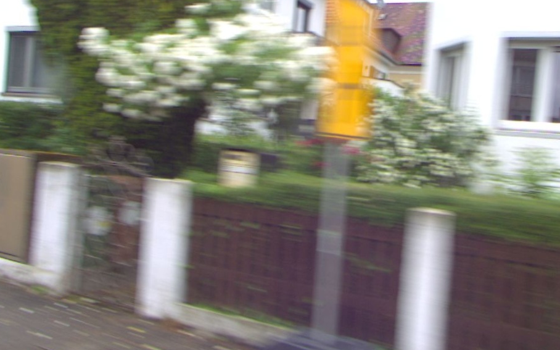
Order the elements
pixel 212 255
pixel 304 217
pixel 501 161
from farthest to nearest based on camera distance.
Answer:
pixel 501 161
pixel 212 255
pixel 304 217

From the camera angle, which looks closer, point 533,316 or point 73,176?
point 533,316

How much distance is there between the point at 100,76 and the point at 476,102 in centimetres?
597

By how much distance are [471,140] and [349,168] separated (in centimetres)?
412

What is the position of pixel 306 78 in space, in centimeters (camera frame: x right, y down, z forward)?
(29, -96, 634)

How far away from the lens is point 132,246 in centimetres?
677

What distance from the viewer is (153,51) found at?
18.8 ft

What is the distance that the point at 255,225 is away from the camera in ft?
16.2

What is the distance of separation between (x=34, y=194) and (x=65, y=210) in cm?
43

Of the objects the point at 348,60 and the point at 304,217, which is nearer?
the point at 348,60

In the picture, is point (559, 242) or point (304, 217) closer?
point (559, 242)

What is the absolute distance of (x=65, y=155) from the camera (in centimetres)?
711

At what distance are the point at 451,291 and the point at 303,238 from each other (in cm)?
132

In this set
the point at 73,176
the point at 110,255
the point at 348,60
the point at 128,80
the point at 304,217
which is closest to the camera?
the point at 348,60

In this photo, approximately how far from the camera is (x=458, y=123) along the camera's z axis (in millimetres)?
10367

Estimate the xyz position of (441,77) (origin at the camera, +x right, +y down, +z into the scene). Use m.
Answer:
(3.06, -1.77, 11.29)

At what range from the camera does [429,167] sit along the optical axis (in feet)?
32.8

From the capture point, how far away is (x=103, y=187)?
255 inches

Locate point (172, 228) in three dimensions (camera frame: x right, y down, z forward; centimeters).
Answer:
(-91, 44, 536)

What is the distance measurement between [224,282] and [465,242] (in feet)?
6.69

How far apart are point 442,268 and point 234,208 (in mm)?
1787

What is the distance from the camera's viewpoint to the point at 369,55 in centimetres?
426

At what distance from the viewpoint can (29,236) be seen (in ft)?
20.8
